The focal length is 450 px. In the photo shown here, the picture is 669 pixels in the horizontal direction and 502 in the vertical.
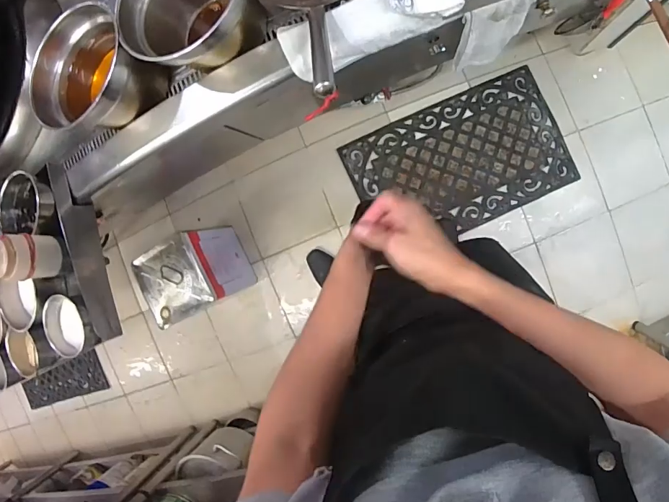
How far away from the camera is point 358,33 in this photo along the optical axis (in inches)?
27.33

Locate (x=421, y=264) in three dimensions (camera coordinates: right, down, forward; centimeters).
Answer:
(9.3, 1.5, 46.7)

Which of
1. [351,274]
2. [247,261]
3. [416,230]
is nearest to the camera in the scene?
[416,230]

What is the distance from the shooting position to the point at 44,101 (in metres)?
0.651

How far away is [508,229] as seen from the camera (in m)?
1.429

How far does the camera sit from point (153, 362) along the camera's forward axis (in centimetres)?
179.5

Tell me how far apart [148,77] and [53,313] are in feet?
1.632

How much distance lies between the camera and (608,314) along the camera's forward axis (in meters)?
1.383

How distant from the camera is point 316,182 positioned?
1.543 m

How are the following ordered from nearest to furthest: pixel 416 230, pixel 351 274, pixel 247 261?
1. pixel 416 230
2. pixel 351 274
3. pixel 247 261

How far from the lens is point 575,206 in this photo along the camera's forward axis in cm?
138.9

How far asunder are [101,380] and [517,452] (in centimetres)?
209.8

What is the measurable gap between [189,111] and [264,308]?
100.4 centimetres

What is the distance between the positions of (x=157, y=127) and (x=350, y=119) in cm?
83.4

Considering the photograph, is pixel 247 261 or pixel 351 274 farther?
pixel 247 261

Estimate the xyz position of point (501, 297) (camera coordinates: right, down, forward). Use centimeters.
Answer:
(16.9, 4.8, 42.9)

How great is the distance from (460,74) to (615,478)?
1.422 metres

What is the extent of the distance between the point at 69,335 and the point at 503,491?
841 mm

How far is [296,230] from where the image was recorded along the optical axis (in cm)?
157.6

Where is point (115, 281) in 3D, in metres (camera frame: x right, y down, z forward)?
(-0.960, 0.138, 1.768)

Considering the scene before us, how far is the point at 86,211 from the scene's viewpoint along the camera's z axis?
84.4 cm
